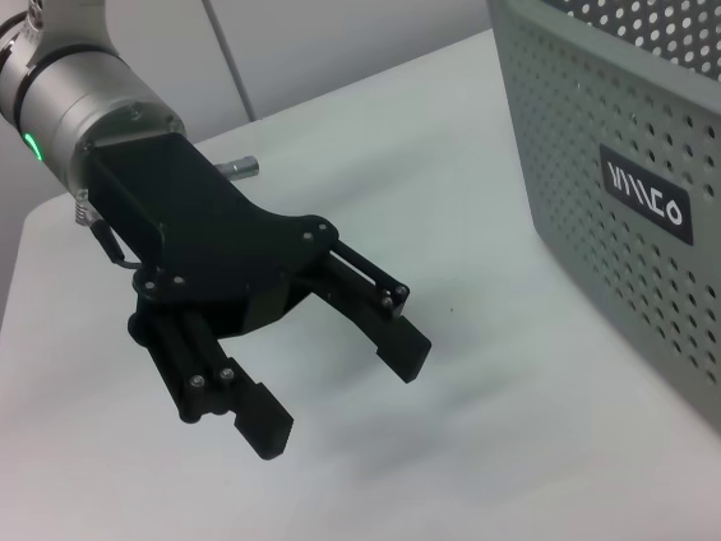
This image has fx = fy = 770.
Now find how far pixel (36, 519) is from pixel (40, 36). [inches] roughly 9.2 inches
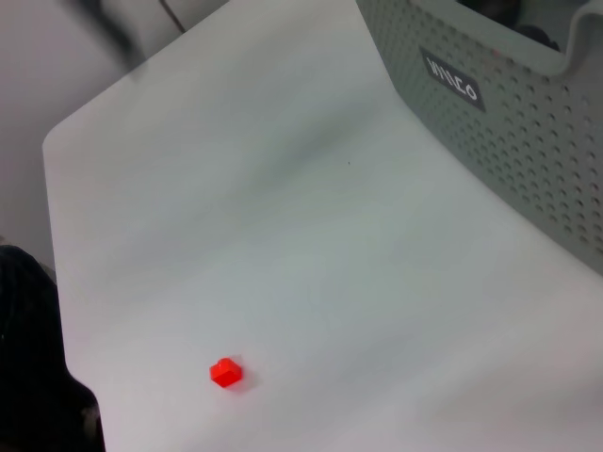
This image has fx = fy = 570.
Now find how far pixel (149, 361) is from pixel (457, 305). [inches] roughly 9.1 inches
